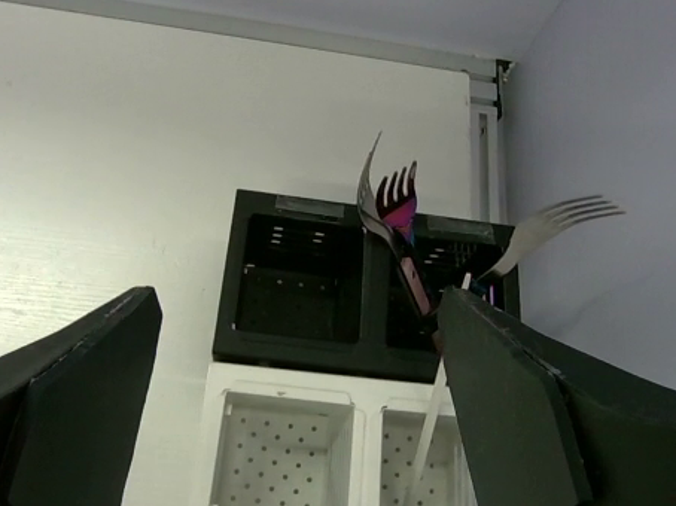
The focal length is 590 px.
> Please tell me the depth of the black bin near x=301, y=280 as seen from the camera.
47.1 centimetres
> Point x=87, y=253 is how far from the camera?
47.1 centimetres
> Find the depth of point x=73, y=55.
52.8 centimetres
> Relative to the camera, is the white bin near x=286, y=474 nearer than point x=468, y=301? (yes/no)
no
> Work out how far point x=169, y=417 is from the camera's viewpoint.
44.3 centimetres
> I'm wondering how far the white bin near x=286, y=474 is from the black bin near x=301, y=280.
14.3 centimetres
